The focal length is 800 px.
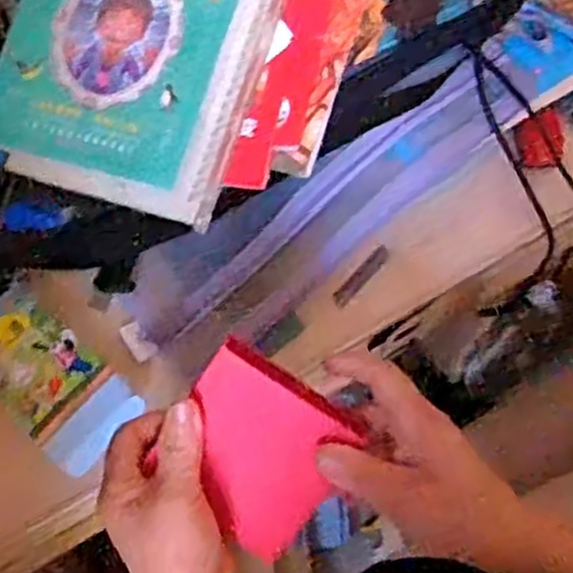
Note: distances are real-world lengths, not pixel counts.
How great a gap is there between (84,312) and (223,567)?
23.8cm

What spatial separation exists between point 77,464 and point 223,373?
0.554 ft

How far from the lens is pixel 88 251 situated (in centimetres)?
58.3

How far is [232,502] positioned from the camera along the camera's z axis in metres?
0.439

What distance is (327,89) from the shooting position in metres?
0.537

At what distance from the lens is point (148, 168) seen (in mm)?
517

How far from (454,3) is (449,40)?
25 mm

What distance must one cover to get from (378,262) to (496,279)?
0.712 feet

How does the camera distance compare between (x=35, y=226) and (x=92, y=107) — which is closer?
(x=92, y=107)

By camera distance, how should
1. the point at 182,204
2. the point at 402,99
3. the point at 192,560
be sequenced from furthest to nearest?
the point at 402,99 → the point at 182,204 → the point at 192,560

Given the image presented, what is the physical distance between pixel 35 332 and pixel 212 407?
181 millimetres

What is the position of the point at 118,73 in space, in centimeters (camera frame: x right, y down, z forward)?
(-11.1, -14.0, 52.3)

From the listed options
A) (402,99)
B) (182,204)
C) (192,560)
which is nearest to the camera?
(192,560)

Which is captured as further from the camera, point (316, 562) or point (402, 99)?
point (402, 99)

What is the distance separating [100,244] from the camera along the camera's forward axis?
58.1 centimetres

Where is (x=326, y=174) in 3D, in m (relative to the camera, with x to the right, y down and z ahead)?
(0.029, -0.081, 0.580)

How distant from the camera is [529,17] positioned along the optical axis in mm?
593

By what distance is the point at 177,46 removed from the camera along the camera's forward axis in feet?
1.694

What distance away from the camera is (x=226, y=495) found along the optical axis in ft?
1.442

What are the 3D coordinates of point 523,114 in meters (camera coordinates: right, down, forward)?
(0.171, -0.124, 0.572)

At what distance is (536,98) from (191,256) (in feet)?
0.904

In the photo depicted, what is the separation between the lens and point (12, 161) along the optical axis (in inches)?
21.59

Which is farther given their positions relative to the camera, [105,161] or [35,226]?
[35,226]
